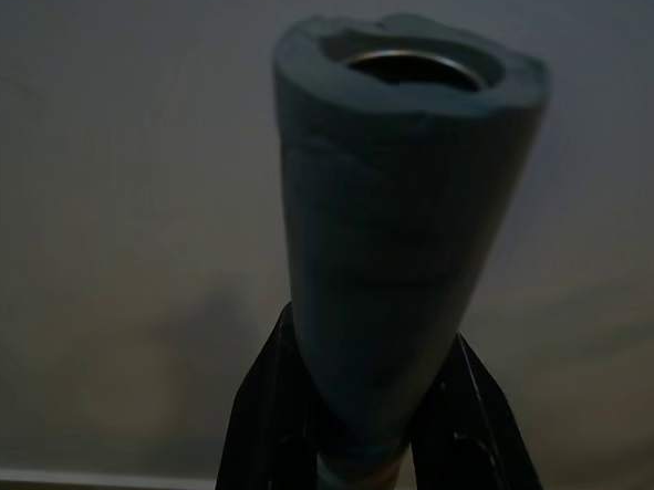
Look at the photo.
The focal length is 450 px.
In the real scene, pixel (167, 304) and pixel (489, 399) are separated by 0.33m, point to point.
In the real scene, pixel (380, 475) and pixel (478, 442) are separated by 0.03m, point to point.
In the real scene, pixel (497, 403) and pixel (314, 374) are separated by 0.03m, point to point.
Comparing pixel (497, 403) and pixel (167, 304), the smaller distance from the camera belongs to pixel (497, 403).
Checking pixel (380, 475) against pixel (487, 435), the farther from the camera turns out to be pixel (380, 475).
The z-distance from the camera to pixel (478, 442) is 0.06m.
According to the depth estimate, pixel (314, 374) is 0.07m from the camera.
